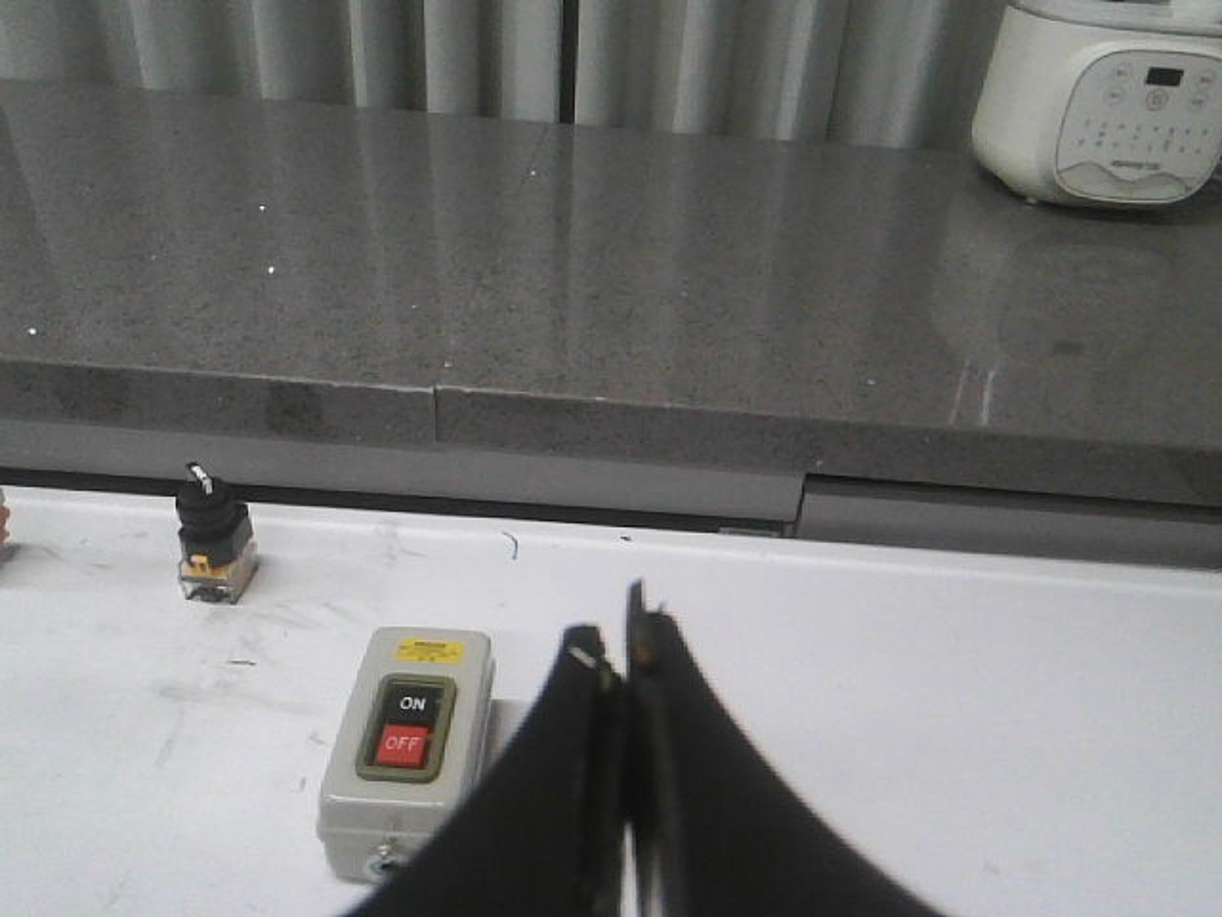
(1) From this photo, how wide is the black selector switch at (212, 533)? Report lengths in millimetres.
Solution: The width across the black selector switch at (212, 533) works out to 38 mm.
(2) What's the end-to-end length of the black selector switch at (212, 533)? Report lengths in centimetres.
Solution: In the real world, the longest dimension of the black selector switch at (212, 533) is about 6.9 cm.
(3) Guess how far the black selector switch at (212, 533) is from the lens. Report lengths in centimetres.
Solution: From the viewpoint of this photo, the black selector switch at (212, 533) is 49.1 cm away.
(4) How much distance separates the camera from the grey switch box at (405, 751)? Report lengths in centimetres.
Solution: The camera sees the grey switch box at (405, 751) at a depth of 37.3 cm.
